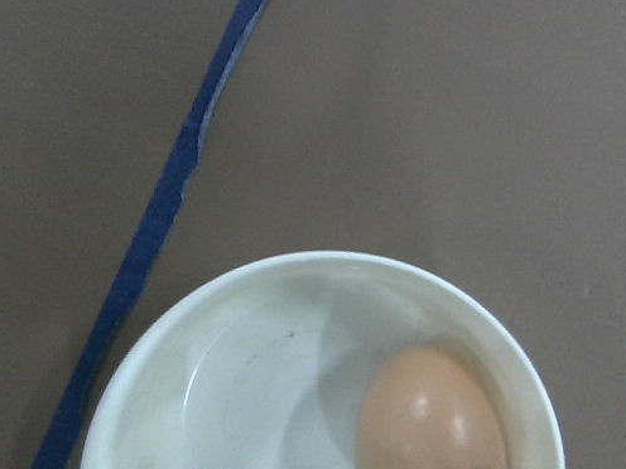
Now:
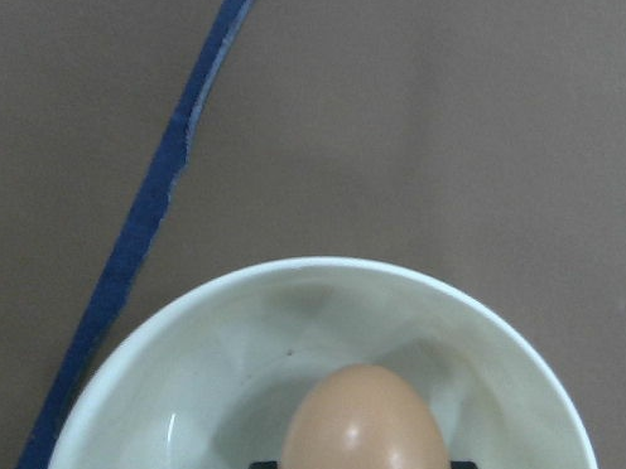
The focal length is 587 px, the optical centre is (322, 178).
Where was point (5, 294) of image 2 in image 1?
[33, 283]
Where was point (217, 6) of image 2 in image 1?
[226, 22]
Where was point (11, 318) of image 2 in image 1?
[39, 305]
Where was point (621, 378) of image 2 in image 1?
[584, 356]
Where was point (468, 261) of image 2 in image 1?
[451, 253]
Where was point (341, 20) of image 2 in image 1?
[338, 36]
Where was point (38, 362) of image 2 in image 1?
[63, 345]
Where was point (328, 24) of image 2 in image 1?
[326, 39]
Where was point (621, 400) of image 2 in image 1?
[584, 375]
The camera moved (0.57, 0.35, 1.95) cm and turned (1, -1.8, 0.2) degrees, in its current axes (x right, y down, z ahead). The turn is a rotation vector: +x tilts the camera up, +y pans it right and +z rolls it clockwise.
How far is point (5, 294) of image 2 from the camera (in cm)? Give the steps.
In image 1: (33, 283)
Lens distortion: small
With the camera's turn undone = (33, 283) rotated by (-1, 1.8, -0.2) degrees = (55, 293)
Disparity in x = 55 − 5 = 50 px
Pixels from centre = 55 − 322 = -267 px
Depth = (focal length × move right − pixels from centre × move ahead) / disparity = (587 × 0.57 − (-267) × 1.95) / 50 = (334.59 − (-520.65)) / 50 = 855.24 / 50 = 17.1 cm
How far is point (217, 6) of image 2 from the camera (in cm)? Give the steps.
In image 1: (226, 22)
Lens distortion: small
With the camera's turn undone = (226, 22) rotated by (-1, 1.8, -0.2) degrees = (245, 34)
Disparity in x = 245 − 217 = 28 px
Pixels from centre = 245 − 322 = -77 px
Depth = (focal length × move right − pixels from centre × move ahead) / disparity = (587 × 0.57 − (-77) × 1.95) / 28 = (334.59 − (-150.15)) / 28 = 484.74 / 28 = 17.3 cm
